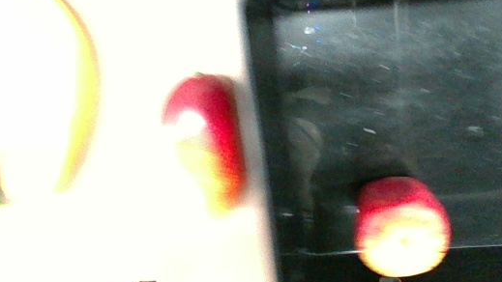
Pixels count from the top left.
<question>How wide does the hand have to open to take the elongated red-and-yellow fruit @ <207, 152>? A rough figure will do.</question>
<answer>It measures about 5cm.</answer>
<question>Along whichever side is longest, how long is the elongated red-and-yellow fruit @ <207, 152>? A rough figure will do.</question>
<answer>Roughly 10cm at its longest.</answer>
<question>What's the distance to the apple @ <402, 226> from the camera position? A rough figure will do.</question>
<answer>Its depth is about 26cm.</answer>
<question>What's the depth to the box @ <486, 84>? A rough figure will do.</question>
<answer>Close to 29cm.</answer>
